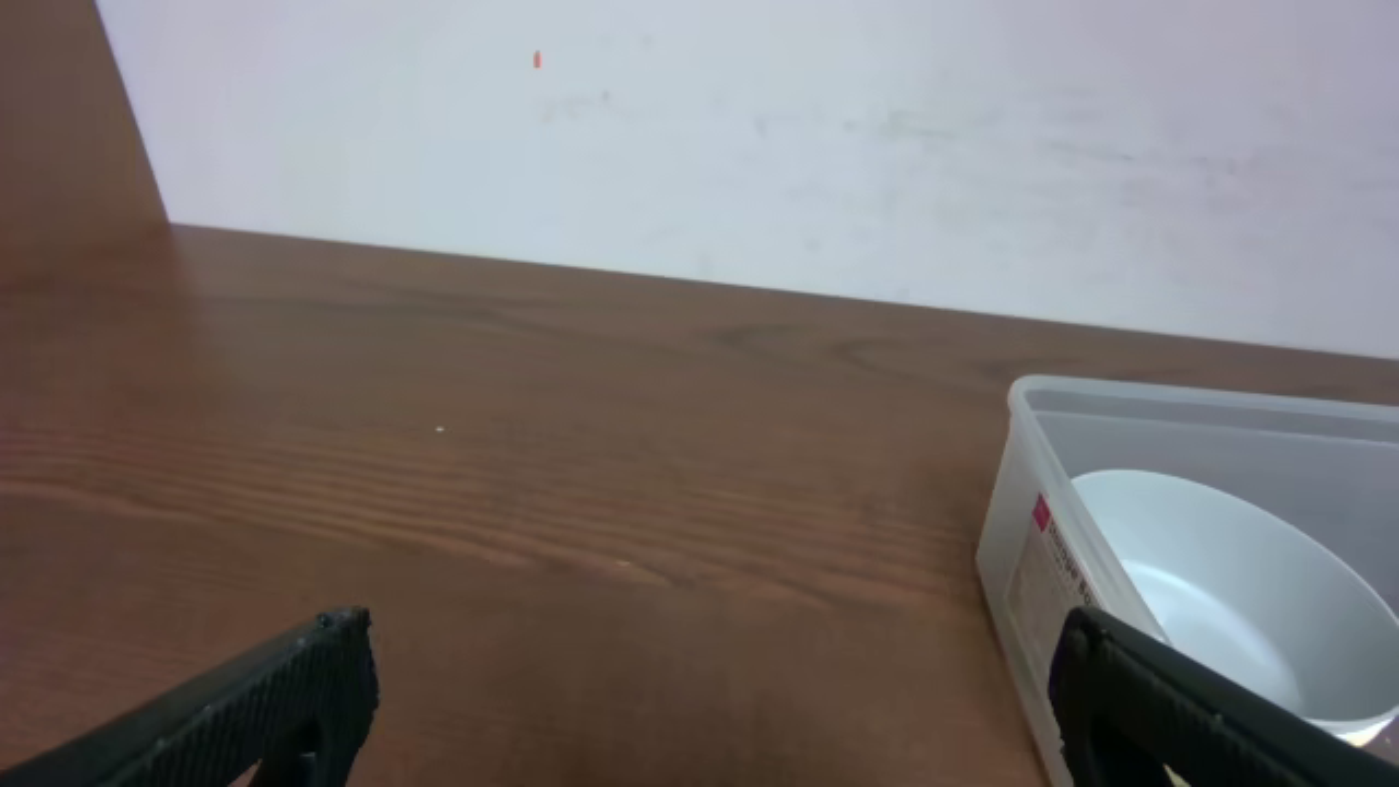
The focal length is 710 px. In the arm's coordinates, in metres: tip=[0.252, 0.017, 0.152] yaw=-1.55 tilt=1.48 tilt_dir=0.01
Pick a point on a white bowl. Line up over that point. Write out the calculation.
White bowl: at (1225, 580)
Going straight down, the gripper lands: below the image
Gap right in the image ~ 0.229 m
Gap up in the image ~ 0.146 m
Image right, in the arm's axes = (cos(yaw), sin(yaw)) = (cos(-1.55), sin(-1.55)) = (0.021, -1.000)
Image up, in the arm's axes = (-sin(yaw), cos(yaw)) = (1.000, 0.021)
Move = gap right * image right + gap up * image up = 0.229 * (0.021, -1.000) + 0.146 * (1.000, 0.021) = (0.151, -0.226) m
New position = tip + move = (0.252, 0.017) + (0.151, -0.226) = (0.403, -0.209) m
Distance to move = sqrt(0.151**2 + (-0.226)**2) = 0.272 m
Already lined up (within 0.02 m)? 0.272 >= 0.02, so no
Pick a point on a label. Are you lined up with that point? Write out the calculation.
Label: at (1059, 573)
Going straight down, the gripper lands: below the image
Gap right in the image ~ 0.131 m
Gap up in the image ~ 0.111 m
Image right, in the arm's axes = (cos(yaw), sin(yaw)) = (cos(-1.55), sin(-1.55)) = (0.021, -1.000)
Image up, in the arm's axes = (-sin(yaw), cos(yaw)) = (1.000, 0.021)
Move = gap right * image right + gap up * image up = 0.131 * (0.021, -1.000) + 0.111 * (1.000, 0.021) = (0.114, -0.129) m
New position = tip + move = (0.252, 0.017) + (0.114, -0.129) = (0.366, -0.112) m
Distance to move = sqrt(0.114**2 + (-0.129)**2) = 0.172 m
Lined up (within 0.02 m)? 0.172 >= 0.02, so no
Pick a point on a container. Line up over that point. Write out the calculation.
Container: at (1024, 525)
Going straight down, the gripper lands: below the image
Gap right in the image ~ 0.136 m
Gap up in the image ~ 0.148 m
Image right, in the arm's axes = (cos(yaw), sin(yaw)) = (cos(-1.55), sin(-1.55)) = (0.021, -1.000)
Image up, in the arm's axes = (-sin(yaw), cos(yaw)) = (1.000, 0.021)
Move = gap right * image right + gap up * image up = 0.136 * (0.021, -1.000) + 0.148 * (1.000, 0.021) = (0.151, -0.133) m
New position = tip + move = (0.252, 0.017) + (0.151, -0.133) = (0.403, -0.116) m
Distance to move = sqrt(0.151**2 + (-0.133)**2) = 0.201 m
Already lined up (within 0.02 m)? 0.201 >= 0.02, so no
